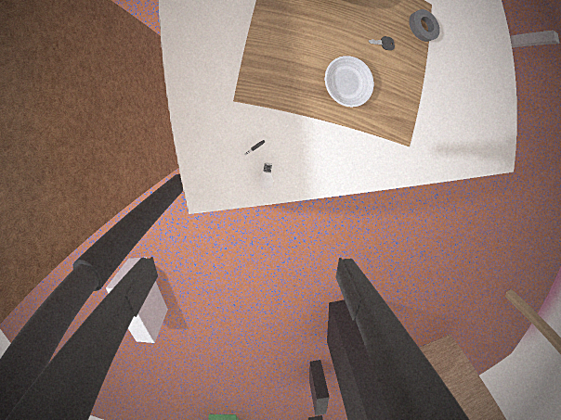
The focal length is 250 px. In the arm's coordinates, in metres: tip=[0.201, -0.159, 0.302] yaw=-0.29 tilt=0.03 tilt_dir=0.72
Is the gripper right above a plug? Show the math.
Plug: at (255, 146)
Spot straight below the gripper: (252, 165)
Gap right in the image ≈ 0.005 m
Gap up in the image ≈ 0.032 m
Image right, in the arm's axes = (cos(yaw), sin(yaw)) = (cos(-0.29), sin(-0.29)) = (0.958, -0.286)
Image up, in the arm's axes = (-sin(yaw), cos(yaw)) = (0.286, 0.958)
Move = gap right · image right + gap up · image up = 0.005 · (0.958, -0.286) + 0.032 · (0.286, 0.958) = (0.014, 0.029) m
Goal = tip + move = (0.201, -0.159) + (0.014, 0.029) = (0.215, -0.130) m
Length of the move = √(0.014² + 0.029²) = 0.032 m
Lined up (within 0.02 m)? 0.032 ≥ 0.02, so no
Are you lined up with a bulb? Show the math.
Bulb: at (266, 176)
Spot straight below the gripper: (252, 165)
Gap right in the image ≈ 0.021 m
Gap up in the image ≈ -0.015 m
Image right, in the arm's axes = (cos(yaw), sin(yaw)) = (cos(-0.29), sin(-0.29)) = (0.958, -0.286)
Image up, in the arm's axes = (-sin(yaw), cos(yaw)) = (0.286, 0.958)
Move = gap right · image right + gap up · image up = 0.021 · (0.958, -0.286) + (-0.015) · (0.286, 0.958) = (0.016, -0.020) m
Goal = tip + move = (0.201, -0.159) + (0.016, -0.020) = (0.217, -0.179) m
Length of the move = √(0.016² + (-0.020)²) = 0.026 m
Lined up (within 0.02 m)? 0.026 ≥ 0.02, so no
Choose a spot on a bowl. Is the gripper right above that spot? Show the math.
Bowl: at (349, 81)
Spot straight below the gripper: (252, 165)
Gap right in the image ≈ 0.159 m
Gap up in the image ≈ 0.145 m
Image right, in the arm's axes = (cos(yaw), sin(yaw)) = (cos(-0.29), sin(-0.29)) = (0.958, -0.286)
Image up, in the arm's axes = (-sin(yaw), cos(yaw)) = (0.286, 0.958)
Move = gap right · image right + gap up · image up = 0.159 · (0.958, -0.286) + 0.145 · (0.286, 0.958) = (0.194, 0.093) m
Goal = tip + move = (0.201, -0.159) + (0.194, 0.093) = (0.395, -0.066) m
Length of the move = √(0.194² + 0.093²) = 0.215 m
Lined up (within 0.02 m)? 0.215 ≥ 0.02, so no
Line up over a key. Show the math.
Key: at (384, 43)
Spot straight below the gripper: (252, 165)
Gap right in the image ≈ 0.229 m
Gap up in the image ≈ 0.225 m
Image right, in the arm's axes = (cos(yaw), sin(yaw)) = (cos(-0.29), sin(-0.29)) = (0.958, -0.286)
Image up, in the arm's axes = (-sin(yaw), cos(yaw)) = (0.286, 0.958)
Move = gap right · image right + gap up · image up = 0.229 · (0.958, -0.286) + 0.225 · (0.286, 0.958) = (0.284, 0.150) m
Goal = tip + move = (0.201, -0.159) + (0.284, 0.150) = (0.485, -0.009) m
Length of the move = √(0.284² + 0.150²) = 0.321 m
Lined up before the move (within 0.02 m)? 0.321 ≥ 0.02, so no
